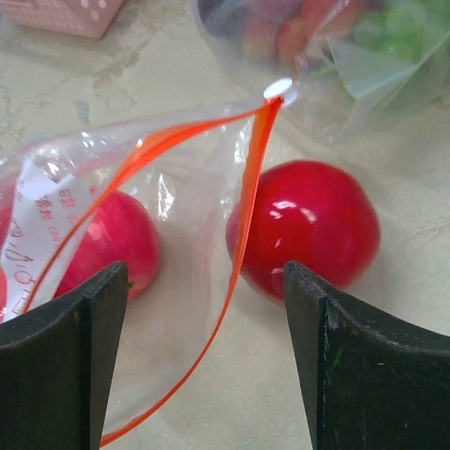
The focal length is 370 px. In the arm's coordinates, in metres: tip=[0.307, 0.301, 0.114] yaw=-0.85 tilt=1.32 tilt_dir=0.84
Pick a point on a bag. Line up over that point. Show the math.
Bag: at (371, 61)
Going straight down, the gripper lands at: (272, 310)
Gap right in the image ≈ 0.079 m
Gap up in the image ≈ 0.099 m
Image right, in the arm's axes = (cos(yaw), sin(yaw)) = (cos(-0.85), sin(-0.85)) = (0.660, -0.751)
Image up, in the arm's axes = (-sin(yaw), cos(yaw)) = (0.751, 0.660)
Move = gap right * image right + gap up * image up = 0.079 * (0.660, -0.751) + 0.099 * (0.751, 0.660) = (0.126, 0.006) m
New position = tip + move = (0.307, 0.301) + (0.126, 0.006) = (0.433, 0.307) m
Distance to move = sqrt(0.126^2 + 0.006^2) = 0.126 m
Lined up before the move (within 0.02 m)? 0.126 >= 0.02, so no
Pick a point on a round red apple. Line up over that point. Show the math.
Round red apple: at (315, 219)
Going straight down, the gripper lands at: (272, 310)
Gap right in the image ≈ 0.043 m
Gap up in the image ≈ 0.025 m
Image right, in the arm's axes = (cos(yaw), sin(yaw)) = (cos(-0.85), sin(-0.85)) = (0.660, -0.751)
Image up, in the arm's axes = (-sin(yaw), cos(yaw)) = (0.751, 0.660)
Move = gap right * image right + gap up * image up = 0.043 * (0.660, -0.751) + 0.025 * (0.751, 0.660) = (0.047, -0.016) m
New position = tip + move = (0.307, 0.301) + (0.047, -0.016) = (0.354, 0.285) m
Distance to move = sqrt(0.047^2 + (-0.016)^2) = 0.050 m
Lined up before the move (within 0.02 m)? 0.050 >= 0.02, so no
